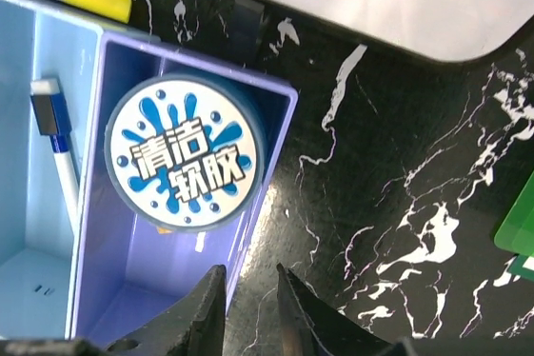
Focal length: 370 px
Q1. How far would my fingertips travel in a straight line to get to the blue-ended pen at (48, 102)?
(1) 1.5in (2) 11.7in (3) 3.0in (4) 6.0in
A1. 4

Q2. How far is the yellow-ended pen at (113, 7) beyond where the jaws currently end, along the gripper axis?
(1) 4.7in (2) 7.4in (3) 18.4in (4) 11.7in
A2. 1

Q3. How much left-right adjustment before the fingers are lined up with the yellow-ended pen at (113, 7)?
(1) 2.7in right (2) 2.7in left
A3. 2

